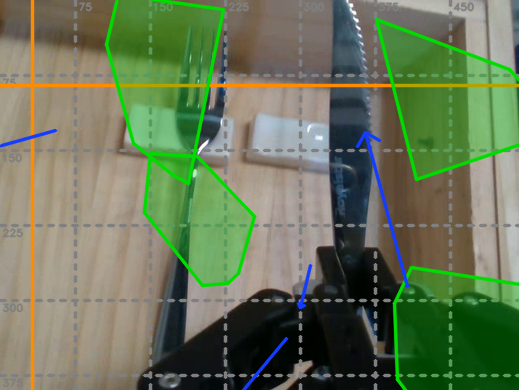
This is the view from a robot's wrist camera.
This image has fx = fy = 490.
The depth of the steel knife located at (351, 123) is 179 mm.
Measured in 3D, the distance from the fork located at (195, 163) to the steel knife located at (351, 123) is 171 mm.
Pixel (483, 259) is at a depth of 270 mm.
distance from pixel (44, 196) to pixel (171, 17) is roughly 148 mm
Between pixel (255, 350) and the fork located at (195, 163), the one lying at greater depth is the fork located at (195, 163).
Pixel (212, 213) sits 343 mm from the camera.
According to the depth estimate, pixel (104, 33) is 363 mm from the camera.
